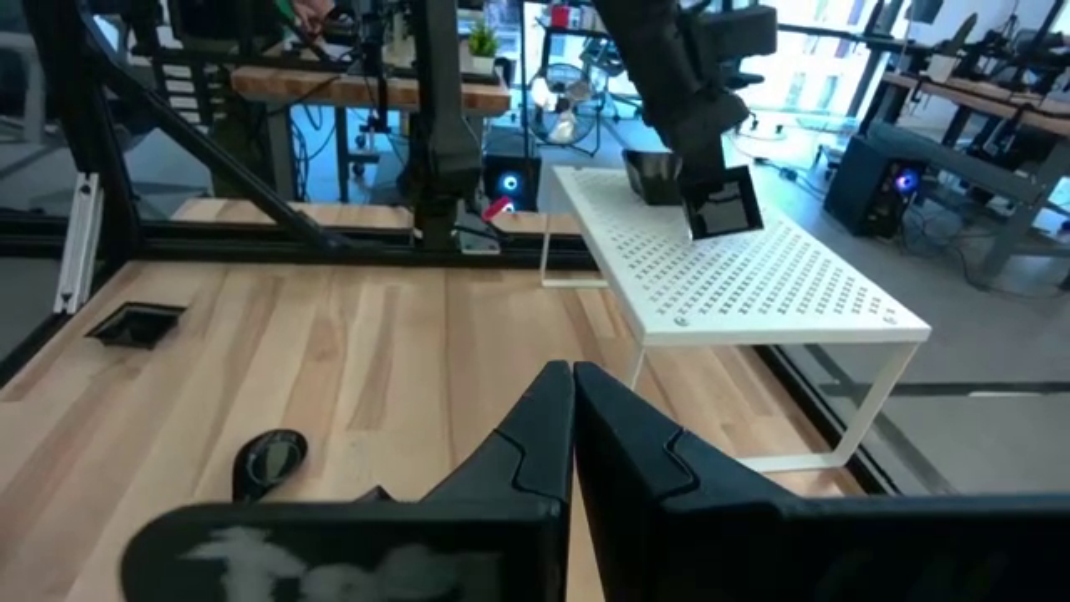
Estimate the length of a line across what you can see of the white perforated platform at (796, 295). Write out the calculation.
Actual size ≈ 26.1 cm
Edges: (591, 248), (926, 325)
Apparent size = √((926 − 591)² + (325 − 248)²) = 344 px
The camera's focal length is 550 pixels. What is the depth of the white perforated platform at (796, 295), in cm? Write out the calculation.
Depth = focal length × actual size / apparent size = 550 × 26.1 / 344 = 41.7 cm
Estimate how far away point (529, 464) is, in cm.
6.5
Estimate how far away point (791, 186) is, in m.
3.88
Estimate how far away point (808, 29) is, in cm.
430.1
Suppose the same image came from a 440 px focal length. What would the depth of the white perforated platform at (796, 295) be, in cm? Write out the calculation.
Depth = focal length × actual size / apparent size = 440 × 26.1 / 344 = 33.4 cm
